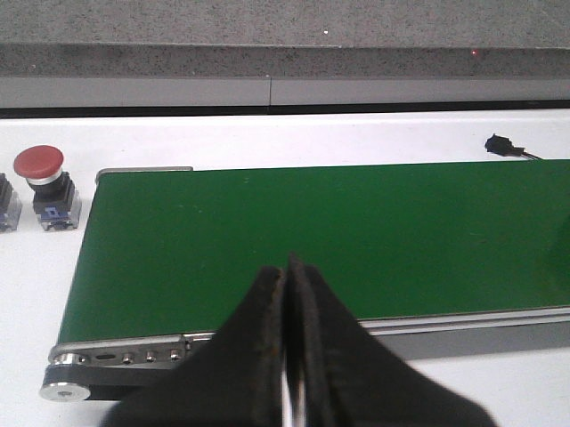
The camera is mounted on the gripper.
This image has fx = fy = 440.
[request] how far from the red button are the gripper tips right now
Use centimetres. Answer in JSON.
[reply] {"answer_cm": 32.6}
